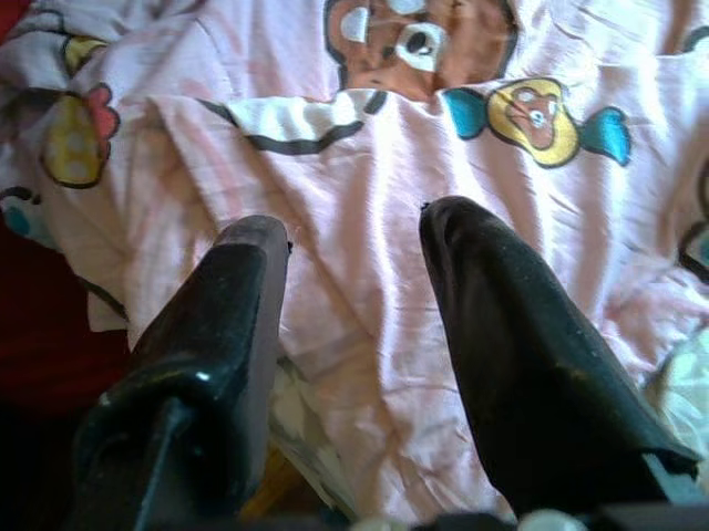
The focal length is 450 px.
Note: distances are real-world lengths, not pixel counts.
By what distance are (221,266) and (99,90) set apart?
12.35 inches

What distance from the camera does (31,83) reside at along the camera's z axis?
35.7 cm

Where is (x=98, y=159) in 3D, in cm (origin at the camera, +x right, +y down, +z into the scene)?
(-18.4, -7.5, 32.0)

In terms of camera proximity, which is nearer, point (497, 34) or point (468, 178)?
point (468, 178)

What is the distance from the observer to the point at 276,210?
0.934 feet

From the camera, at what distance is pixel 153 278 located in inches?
11.54

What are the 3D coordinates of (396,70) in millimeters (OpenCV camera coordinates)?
(42, -175, 395)

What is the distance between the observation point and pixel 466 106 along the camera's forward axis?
12.89 inches

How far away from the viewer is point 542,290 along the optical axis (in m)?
0.064

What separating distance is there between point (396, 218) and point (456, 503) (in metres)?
0.173

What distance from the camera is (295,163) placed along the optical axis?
0.287 meters

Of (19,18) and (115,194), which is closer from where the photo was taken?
(115,194)

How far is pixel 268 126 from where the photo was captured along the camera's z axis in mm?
292

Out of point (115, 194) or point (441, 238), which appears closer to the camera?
point (441, 238)

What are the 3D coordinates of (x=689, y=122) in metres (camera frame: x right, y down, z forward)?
(0.247, -0.102, 0.313)

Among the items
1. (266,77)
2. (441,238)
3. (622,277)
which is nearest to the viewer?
(441,238)

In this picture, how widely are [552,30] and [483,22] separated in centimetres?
6.3

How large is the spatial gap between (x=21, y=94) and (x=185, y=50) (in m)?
0.169

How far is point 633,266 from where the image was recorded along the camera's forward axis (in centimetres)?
28.7

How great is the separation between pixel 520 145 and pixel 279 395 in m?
0.252

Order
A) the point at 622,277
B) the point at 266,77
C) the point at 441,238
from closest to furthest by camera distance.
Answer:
the point at 441,238 < the point at 622,277 < the point at 266,77

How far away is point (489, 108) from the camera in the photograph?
322 mm
